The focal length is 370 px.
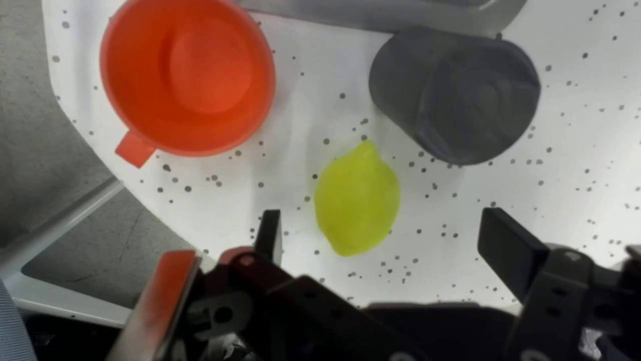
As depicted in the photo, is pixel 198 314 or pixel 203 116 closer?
pixel 198 314

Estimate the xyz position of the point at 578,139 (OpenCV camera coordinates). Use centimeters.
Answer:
(13.7, -2.2, 19.6)

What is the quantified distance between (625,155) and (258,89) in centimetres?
20.1

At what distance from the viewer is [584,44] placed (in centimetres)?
17.5

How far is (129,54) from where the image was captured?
132 mm

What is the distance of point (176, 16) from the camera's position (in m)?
0.140

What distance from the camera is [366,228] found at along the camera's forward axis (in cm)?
18.5

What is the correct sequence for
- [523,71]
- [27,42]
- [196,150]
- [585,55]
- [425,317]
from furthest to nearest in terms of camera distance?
1. [27,42]
2. [585,55]
3. [196,150]
4. [523,71]
5. [425,317]

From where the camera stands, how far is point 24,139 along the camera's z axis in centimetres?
66.8

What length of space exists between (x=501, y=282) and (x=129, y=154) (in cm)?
21.9

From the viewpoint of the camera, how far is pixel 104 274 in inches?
30.90

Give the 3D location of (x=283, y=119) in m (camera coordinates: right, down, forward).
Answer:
(-0.018, -0.030, 0.176)

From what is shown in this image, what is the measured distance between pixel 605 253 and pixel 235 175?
0.752ft

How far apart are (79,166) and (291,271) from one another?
26.02 inches

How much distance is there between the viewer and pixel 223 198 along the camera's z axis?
0.617 ft

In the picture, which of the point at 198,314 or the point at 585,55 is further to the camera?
the point at 585,55

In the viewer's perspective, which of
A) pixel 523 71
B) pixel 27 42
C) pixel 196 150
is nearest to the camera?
pixel 523 71

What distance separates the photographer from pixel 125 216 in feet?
2.429

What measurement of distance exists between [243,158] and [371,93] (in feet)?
0.228

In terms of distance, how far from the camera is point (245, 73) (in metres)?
0.162

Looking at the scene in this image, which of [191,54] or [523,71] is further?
[191,54]

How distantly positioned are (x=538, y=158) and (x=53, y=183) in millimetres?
805

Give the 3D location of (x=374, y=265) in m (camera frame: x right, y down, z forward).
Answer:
(0.032, 0.050, 0.215)
